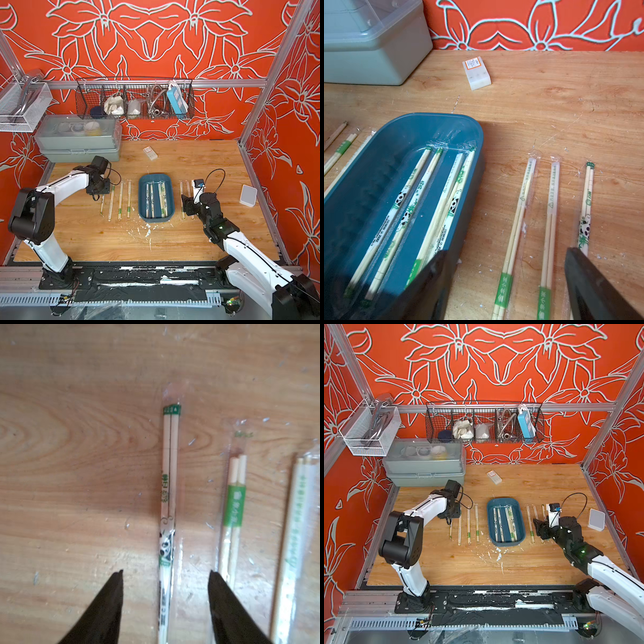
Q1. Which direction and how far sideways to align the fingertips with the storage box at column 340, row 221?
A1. Left by 204 millimeters.

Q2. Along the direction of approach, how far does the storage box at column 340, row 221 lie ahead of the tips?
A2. 96 millimeters.

